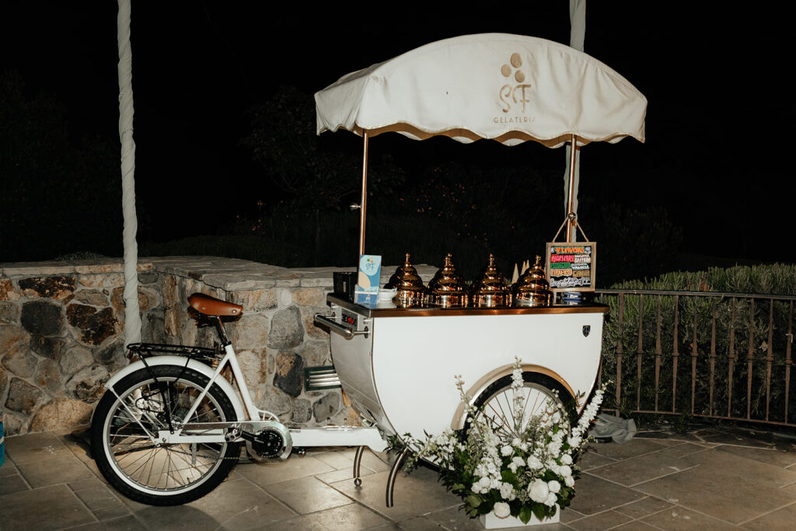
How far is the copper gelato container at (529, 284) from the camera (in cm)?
418.4
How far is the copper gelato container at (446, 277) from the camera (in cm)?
399.4
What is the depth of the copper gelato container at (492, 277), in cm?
407.4
